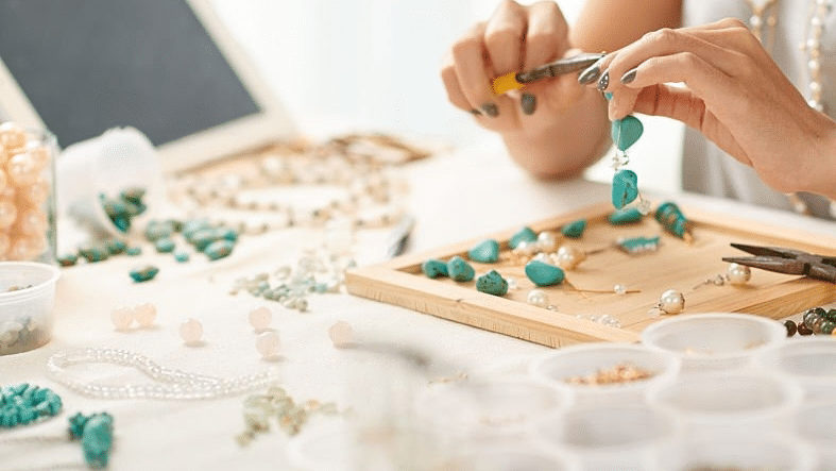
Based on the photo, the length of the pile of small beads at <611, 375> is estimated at 4.9cm.
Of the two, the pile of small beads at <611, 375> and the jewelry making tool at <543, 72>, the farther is the jewelry making tool.
